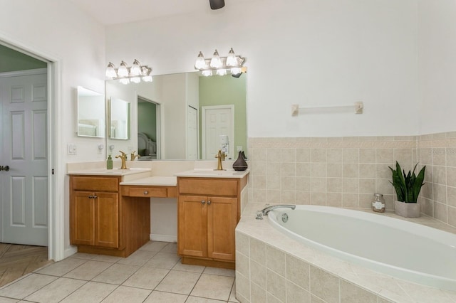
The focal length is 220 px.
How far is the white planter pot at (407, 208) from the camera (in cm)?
185.7
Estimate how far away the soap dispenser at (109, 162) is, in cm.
265.4
